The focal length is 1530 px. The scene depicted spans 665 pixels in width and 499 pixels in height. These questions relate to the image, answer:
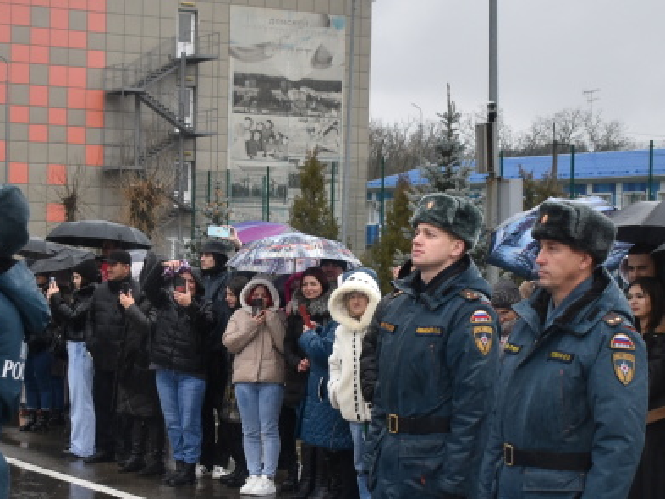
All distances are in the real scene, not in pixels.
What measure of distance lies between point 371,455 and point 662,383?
3618 millimetres

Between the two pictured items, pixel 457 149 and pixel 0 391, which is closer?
pixel 0 391

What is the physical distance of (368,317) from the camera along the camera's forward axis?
1112 centimetres

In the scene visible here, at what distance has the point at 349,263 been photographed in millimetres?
13652

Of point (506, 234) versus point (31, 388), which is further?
point (31, 388)

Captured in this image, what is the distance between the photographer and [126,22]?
6093cm

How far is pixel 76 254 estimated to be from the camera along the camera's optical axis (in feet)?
59.2

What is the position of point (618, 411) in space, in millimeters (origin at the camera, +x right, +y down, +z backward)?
(1108, 629, -5934)

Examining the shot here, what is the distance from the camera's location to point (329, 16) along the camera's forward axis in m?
63.4

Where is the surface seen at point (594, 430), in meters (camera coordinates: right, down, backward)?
(1.03, 0.71, -6.01)

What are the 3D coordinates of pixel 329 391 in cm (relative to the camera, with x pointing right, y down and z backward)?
(-3, 108, -1164)

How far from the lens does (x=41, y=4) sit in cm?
6039

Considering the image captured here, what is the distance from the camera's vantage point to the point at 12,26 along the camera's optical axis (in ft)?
198

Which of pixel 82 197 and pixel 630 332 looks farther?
pixel 82 197

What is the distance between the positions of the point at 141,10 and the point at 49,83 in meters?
4.65

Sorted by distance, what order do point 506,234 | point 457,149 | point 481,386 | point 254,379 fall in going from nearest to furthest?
point 481,386 → point 506,234 → point 254,379 → point 457,149

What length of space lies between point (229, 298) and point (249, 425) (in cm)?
123

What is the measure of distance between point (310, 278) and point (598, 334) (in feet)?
23.5

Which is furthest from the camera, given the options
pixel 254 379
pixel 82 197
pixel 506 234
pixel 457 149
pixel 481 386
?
pixel 82 197

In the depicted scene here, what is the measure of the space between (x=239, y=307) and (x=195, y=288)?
770 millimetres

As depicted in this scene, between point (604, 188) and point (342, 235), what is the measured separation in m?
6.24

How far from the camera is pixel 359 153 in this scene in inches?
2664

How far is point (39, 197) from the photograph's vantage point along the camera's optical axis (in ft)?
196
